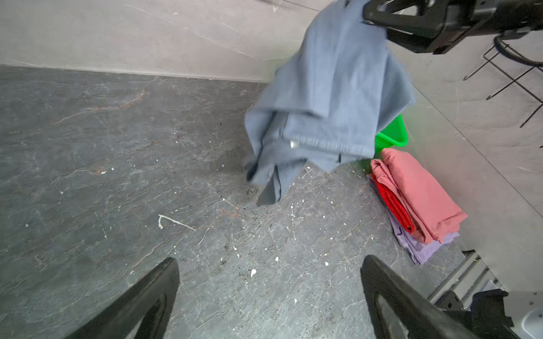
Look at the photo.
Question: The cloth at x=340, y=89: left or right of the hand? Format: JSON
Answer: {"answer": "right"}

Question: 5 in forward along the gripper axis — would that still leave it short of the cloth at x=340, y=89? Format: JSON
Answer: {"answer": true}

